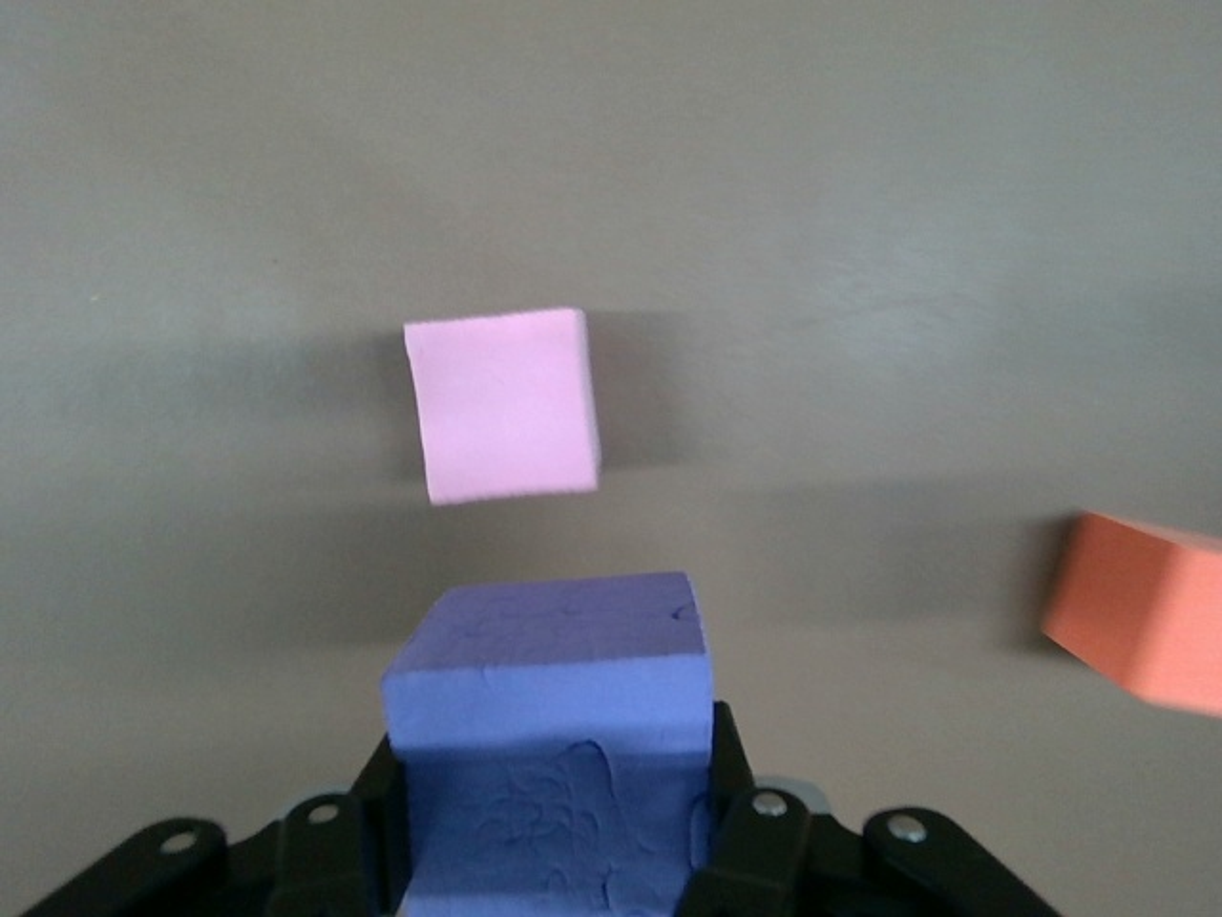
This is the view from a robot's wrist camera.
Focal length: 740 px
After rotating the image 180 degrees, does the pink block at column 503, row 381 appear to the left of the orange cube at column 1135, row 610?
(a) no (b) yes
a
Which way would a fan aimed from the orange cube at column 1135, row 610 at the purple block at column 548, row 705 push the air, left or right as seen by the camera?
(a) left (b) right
a
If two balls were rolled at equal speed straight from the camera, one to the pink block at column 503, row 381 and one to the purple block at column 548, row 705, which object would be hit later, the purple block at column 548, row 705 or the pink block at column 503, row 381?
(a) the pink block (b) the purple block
a
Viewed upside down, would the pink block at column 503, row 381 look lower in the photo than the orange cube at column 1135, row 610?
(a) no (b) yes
b
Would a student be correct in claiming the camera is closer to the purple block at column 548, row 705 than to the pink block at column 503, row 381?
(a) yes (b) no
a
